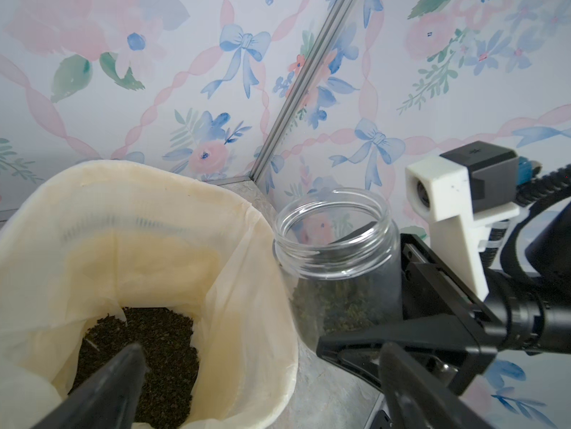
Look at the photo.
Query: How much should the hand move in the plane normal to the approach direction to point right at the cream bin located at (145, 173)?
Result: 5.4 inches to the left / 0.1 inches up
Query: Work out how far the cream bin located at (145, 173) is from the camera's viewpoint.
Result: 11.2 inches
